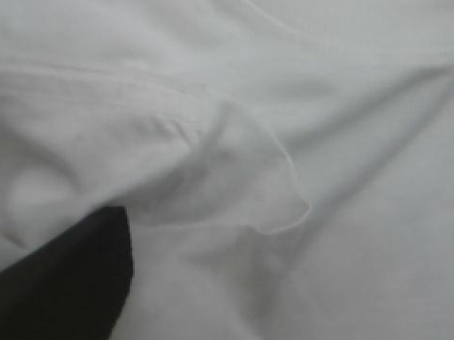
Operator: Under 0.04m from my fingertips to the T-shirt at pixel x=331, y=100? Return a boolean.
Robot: false
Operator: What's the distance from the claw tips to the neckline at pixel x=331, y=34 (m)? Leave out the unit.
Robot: 0.079
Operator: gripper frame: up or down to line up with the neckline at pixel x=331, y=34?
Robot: up
